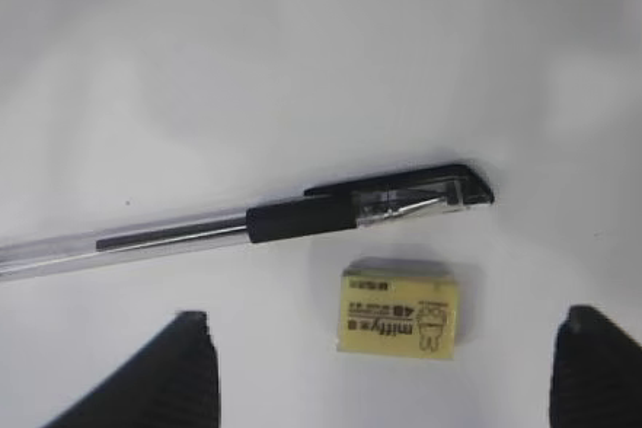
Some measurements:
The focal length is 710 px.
From the end effector fingertips to the eraser seen at (x=399, y=310) it is 73 mm.
